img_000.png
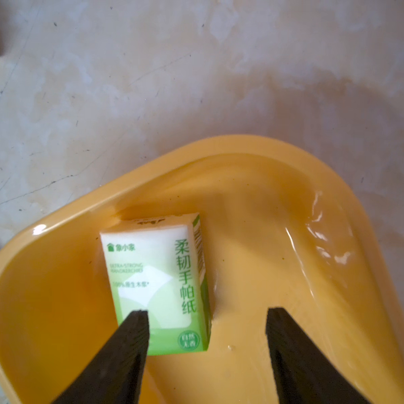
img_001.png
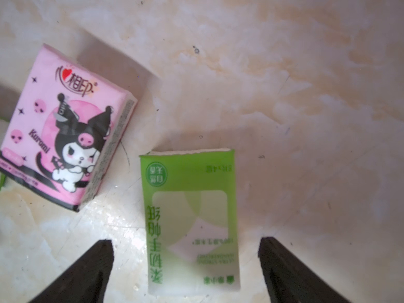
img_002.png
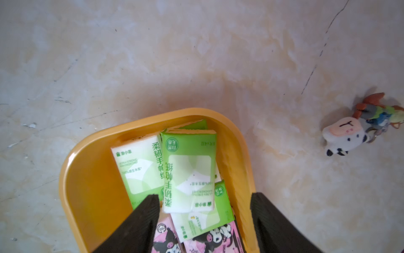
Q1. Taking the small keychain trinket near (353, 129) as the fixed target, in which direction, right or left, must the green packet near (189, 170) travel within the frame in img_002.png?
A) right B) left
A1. A

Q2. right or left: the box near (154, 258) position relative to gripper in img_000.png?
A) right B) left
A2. B

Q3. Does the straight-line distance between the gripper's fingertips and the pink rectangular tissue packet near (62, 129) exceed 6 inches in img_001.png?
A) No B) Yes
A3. A

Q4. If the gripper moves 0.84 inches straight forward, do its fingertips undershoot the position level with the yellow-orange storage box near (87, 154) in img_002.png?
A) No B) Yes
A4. B

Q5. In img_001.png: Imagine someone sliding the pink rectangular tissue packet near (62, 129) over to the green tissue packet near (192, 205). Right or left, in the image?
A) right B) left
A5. A

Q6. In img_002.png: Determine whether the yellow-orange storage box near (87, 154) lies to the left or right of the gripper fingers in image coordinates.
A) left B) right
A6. A

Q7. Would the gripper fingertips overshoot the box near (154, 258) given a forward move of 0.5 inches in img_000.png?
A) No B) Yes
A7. A

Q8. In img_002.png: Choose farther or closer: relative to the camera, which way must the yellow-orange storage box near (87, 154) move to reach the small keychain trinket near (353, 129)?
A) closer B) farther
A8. B

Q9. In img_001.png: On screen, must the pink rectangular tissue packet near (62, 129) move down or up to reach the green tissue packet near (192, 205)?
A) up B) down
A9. B

